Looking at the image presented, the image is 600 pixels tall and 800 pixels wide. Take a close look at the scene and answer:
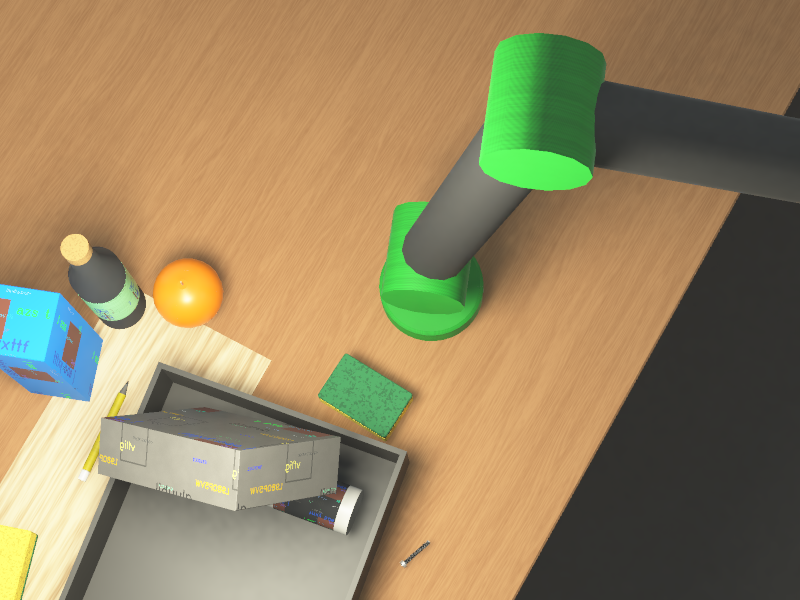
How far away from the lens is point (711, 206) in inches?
75.30

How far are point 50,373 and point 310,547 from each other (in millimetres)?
352

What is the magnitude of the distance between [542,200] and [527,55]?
2.114 ft

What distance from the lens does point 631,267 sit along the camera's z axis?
1897mm

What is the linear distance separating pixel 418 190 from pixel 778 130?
65.5cm

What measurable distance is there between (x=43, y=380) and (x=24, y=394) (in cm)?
10.8

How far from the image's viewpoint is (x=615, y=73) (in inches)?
77.30

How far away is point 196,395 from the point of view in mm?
1875

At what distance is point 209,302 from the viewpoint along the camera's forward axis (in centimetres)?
184.6

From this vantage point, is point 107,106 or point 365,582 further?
point 107,106

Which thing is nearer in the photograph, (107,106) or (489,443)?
(489,443)

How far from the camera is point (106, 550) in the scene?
6.009 ft

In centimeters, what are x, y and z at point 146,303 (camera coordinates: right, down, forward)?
(-30.2, 0.4, 191.1)

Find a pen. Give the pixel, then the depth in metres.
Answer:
(95, 447), 1.856 metres

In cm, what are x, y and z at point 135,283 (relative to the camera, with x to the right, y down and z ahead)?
(-30.7, -1.9, 185.9)

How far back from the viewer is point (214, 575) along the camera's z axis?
1818mm

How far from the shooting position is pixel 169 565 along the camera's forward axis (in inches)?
71.80
